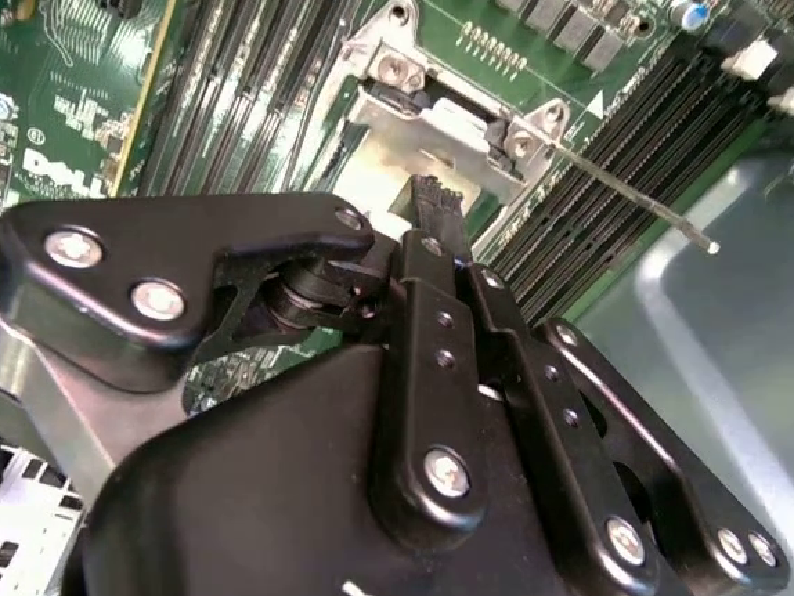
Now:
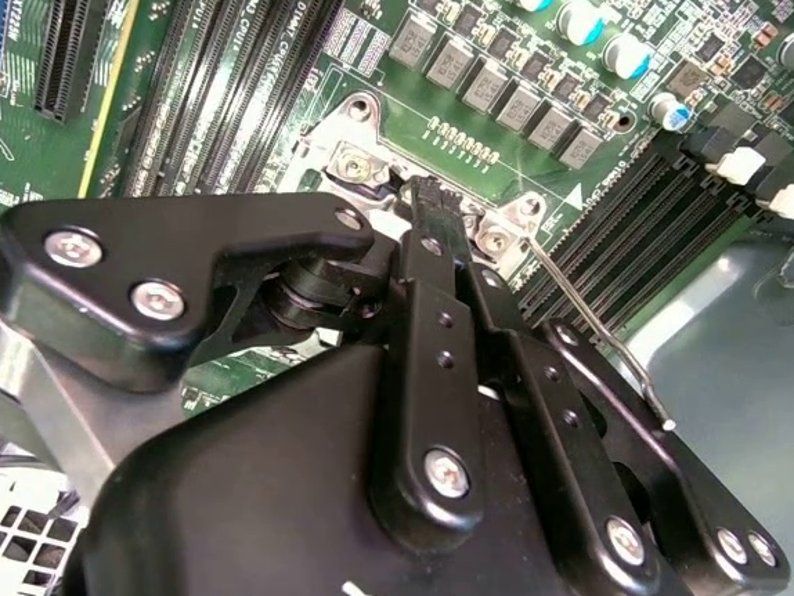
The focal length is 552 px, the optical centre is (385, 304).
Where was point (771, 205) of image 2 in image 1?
[781, 102]
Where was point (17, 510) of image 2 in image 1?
hidden
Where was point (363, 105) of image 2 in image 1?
[401, 11]
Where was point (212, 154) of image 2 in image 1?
[260, 58]
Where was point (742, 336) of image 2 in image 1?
[753, 237]
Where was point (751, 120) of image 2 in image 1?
[763, 24]
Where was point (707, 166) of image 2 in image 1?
[723, 63]
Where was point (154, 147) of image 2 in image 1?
[205, 52]
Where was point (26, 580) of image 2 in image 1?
[63, 504]
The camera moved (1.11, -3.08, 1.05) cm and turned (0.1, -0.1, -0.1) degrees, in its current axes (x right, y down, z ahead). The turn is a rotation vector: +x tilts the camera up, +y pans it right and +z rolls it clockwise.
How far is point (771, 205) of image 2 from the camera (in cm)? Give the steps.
Same point in image 1: (781, 102)
Lens distortion: small
With the camera's turn undone = (781, 102) rotated by (-0.1, 0.1, 0.1) degrees = (783, 104)
Shift in y = 104 - 205 = -101 px
Pixels from centre = 104 - 304 = -200 px
Depth = (focal length * move down - pixels from centre * move ahead) / shift = (552 * (-3.08) - (-200) * 1.05) / (-101) = (-1700.16 - (-210)) / (-101) = -1490.16 / (-101) = 14.8 cm
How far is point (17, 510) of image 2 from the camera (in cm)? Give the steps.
Same point in image 1: hidden, so can't triangulate
Estimated depth ~ 26.4 cm
